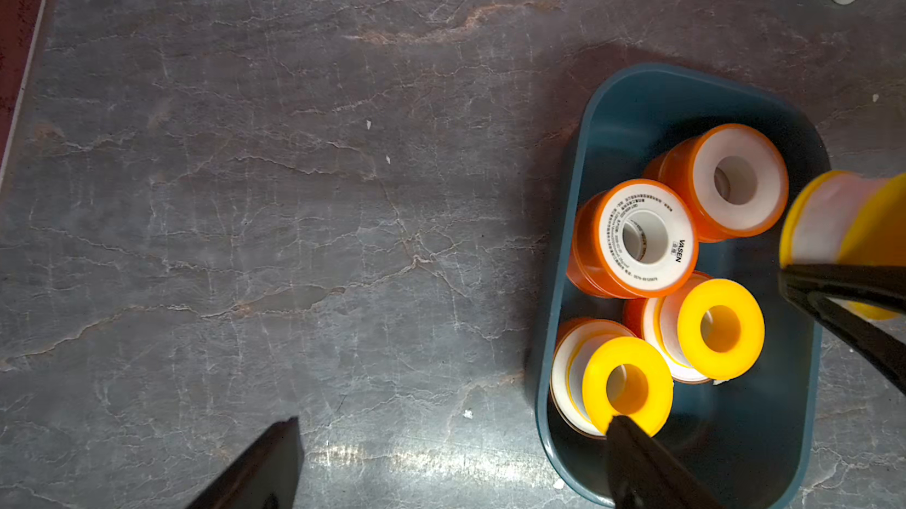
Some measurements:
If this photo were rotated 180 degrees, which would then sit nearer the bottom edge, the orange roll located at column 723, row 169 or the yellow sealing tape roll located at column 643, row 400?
the orange roll

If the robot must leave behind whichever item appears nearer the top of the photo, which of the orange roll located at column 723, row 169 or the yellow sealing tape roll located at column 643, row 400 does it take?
the yellow sealing tape roll

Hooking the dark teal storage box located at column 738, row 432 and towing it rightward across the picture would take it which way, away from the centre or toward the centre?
away from the centre

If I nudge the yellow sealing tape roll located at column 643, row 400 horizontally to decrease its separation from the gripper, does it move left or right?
left

